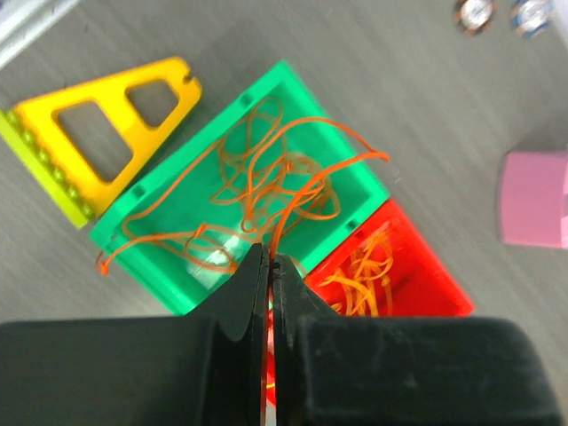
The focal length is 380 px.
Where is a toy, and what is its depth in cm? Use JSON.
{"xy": [83, 194], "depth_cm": 28.5}
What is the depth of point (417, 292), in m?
0.332
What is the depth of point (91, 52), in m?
0.290
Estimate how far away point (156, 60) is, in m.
0.301
